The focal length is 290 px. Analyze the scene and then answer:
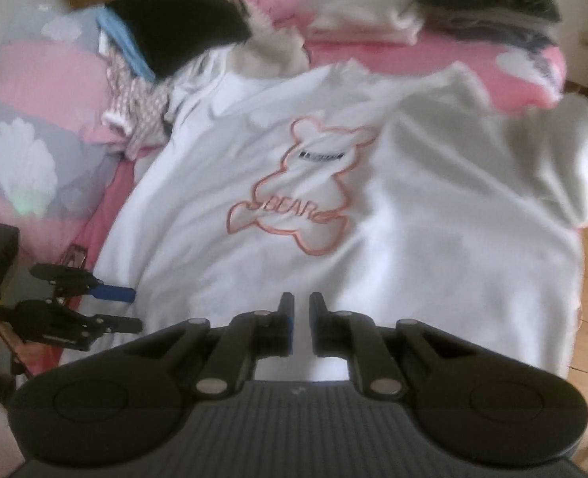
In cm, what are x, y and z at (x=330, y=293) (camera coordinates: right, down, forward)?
(2.7, 4.0, 21.1)

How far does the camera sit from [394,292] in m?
0.194

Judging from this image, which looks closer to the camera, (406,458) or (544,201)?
(406,458)

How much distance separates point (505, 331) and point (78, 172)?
572 millimetres

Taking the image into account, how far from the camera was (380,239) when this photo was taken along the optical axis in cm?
22.2

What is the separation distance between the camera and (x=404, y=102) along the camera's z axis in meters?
0.317

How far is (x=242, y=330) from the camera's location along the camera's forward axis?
0.280 ft

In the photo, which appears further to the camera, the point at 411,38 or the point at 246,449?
the point at 411,38

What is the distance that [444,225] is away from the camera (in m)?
0.210

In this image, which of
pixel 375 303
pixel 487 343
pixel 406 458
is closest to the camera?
pixel 406 458

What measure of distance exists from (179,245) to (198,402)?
27.6 cm

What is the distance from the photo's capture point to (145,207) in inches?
14.88

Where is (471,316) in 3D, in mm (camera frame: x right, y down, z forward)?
(117, 51, 165)

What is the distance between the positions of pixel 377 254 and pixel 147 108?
40.8 centimetres

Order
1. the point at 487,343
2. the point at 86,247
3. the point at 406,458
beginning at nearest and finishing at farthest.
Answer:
the point at 406,458
the point at 487,343
the point at 86,247

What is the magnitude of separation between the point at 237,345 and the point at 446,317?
151 mm

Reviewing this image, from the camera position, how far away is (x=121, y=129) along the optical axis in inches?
15.58

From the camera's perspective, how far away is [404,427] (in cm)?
4.5

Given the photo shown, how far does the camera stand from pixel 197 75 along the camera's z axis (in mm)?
420

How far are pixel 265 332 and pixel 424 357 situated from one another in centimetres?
5.0

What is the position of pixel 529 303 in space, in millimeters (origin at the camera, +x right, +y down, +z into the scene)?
(161, 43, 151)

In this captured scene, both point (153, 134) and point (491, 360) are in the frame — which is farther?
point (153, 134)

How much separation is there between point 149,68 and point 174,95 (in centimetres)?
7.8
